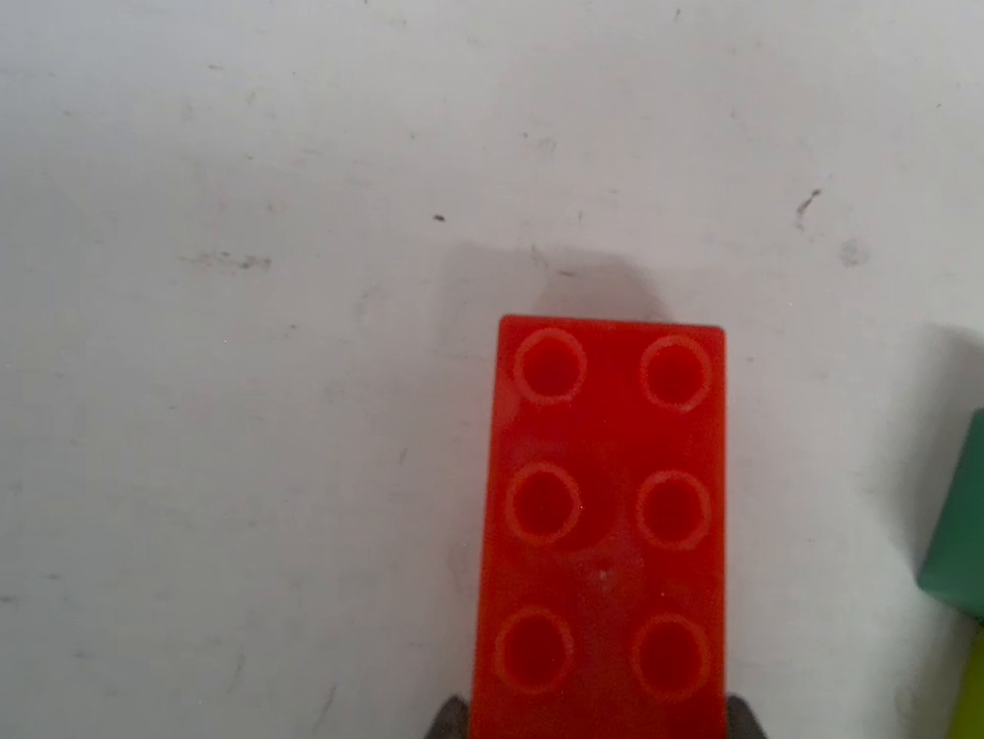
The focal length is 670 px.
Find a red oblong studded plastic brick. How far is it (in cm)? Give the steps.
Position in the image: (596, 721)
Endpoints: (481, 591), (722, 603)
Span in pixels = √((722 - 481)² + (603 - 591)²) = 241 px
True span ≈ 3.0 cm
Depth = focal length × true span / span in pixels = 670 × 3.0 / 241 = 8.3 cm
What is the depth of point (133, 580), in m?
0.097
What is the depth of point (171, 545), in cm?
9.9
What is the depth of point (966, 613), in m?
0.106
